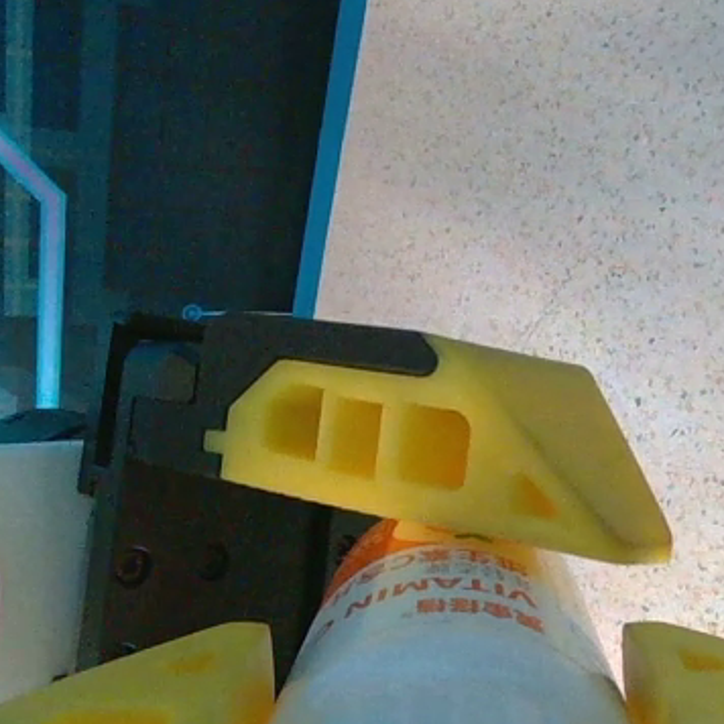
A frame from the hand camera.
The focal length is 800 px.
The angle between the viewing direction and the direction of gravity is 65 deg.
